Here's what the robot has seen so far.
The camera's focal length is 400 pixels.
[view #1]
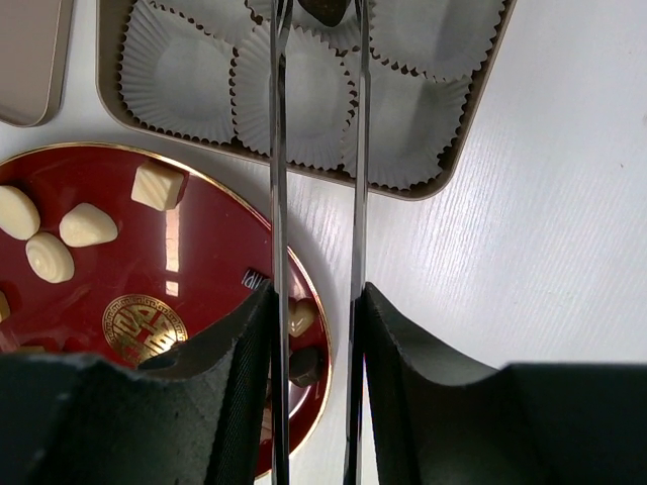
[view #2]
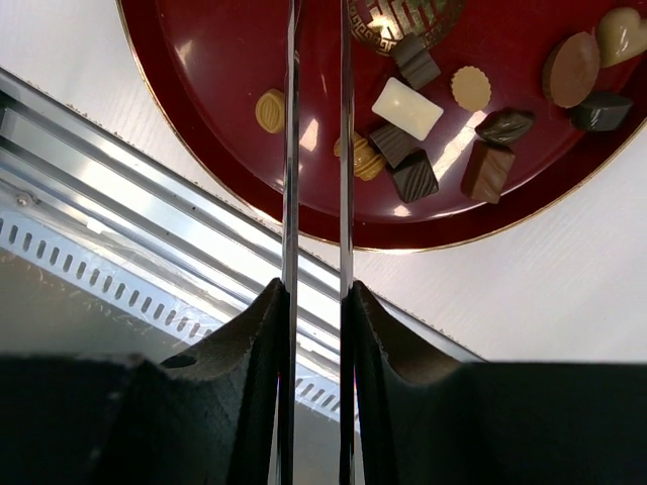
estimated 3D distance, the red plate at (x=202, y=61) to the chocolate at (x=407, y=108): 12.5cm
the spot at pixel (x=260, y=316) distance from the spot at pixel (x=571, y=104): 21.0cm
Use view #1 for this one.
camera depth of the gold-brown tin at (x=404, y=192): 21.5cm
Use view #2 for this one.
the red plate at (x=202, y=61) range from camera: 23.6cm
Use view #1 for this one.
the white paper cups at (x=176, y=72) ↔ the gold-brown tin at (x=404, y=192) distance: 15.5cm
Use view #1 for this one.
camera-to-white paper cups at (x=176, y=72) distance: 23.7cm
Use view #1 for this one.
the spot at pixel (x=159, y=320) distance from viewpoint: 30.5cm
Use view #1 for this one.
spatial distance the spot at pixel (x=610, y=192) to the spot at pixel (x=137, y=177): 29.6cm
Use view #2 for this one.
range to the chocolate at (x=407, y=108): 22.4cm
